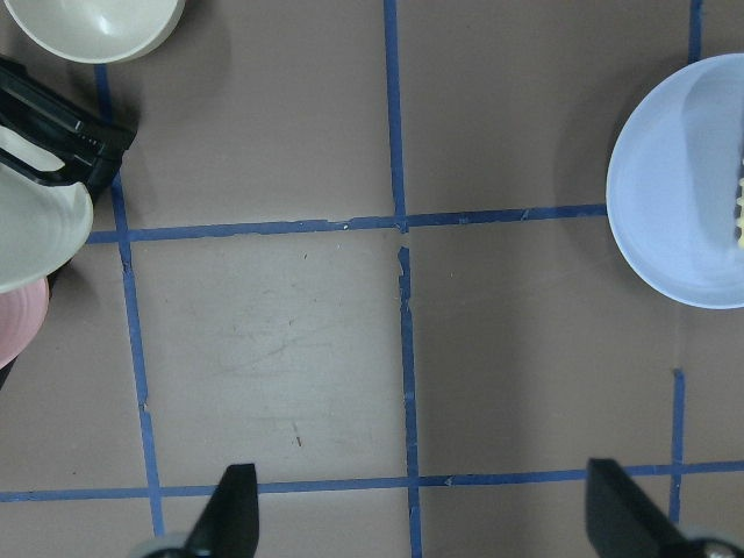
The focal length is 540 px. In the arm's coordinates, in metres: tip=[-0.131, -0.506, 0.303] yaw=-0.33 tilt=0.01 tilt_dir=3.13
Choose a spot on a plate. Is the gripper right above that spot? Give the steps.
Plate: pixel (675, 173)
Going straight down, the gripper lands at: (394, 305)
Offset right in the image ≈ 0.236 m
Offset up in the image ≈ 0.107 m
Image right, in the arm's axes = (cos(yaw), sin(yaw)) = (cos(-0.33), sin(-0.33)) = (0.946, -0.324)
Image up, in the arm's axes = (-sin(yaw), cos(yaw)) = (0.324, 0.946)
Move = offset right * image right + offset up * image up = 0.236 * (0.946, -0.324) + 0.107 * (0.324, 0.946) = (0.258, 0.025) m
Goal = tip + move = (-0.131, -0.506) + (0.258, 0.025) = (0.127, -0.481) m
Length of the move = sqrt(0.258^2 + 0.025^2) = 0.259 m
Lined up (within 0.02 m)? 0.259 >= 0.02, so no
